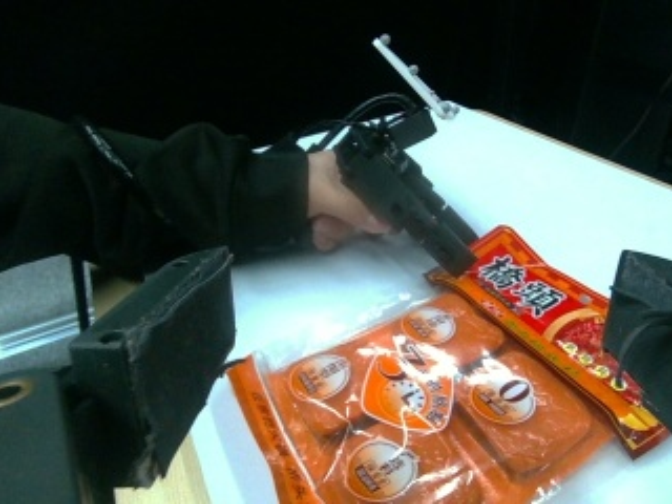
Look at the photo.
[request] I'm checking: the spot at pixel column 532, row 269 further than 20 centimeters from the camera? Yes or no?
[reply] Yes
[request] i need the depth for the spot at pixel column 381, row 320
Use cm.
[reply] 33.6 centimeters
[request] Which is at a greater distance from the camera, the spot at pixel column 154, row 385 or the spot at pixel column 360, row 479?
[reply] The spot at pixel column 360, row 479
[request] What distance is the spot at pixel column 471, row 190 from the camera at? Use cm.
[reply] 48.3 centimeters
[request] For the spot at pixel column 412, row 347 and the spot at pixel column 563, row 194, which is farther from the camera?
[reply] The spot at pixel column 563, row 194
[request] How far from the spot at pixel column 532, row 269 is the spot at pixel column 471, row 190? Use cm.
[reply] 16.1 centimeters
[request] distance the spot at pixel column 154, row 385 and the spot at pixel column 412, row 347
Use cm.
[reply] 25.1 centimeters
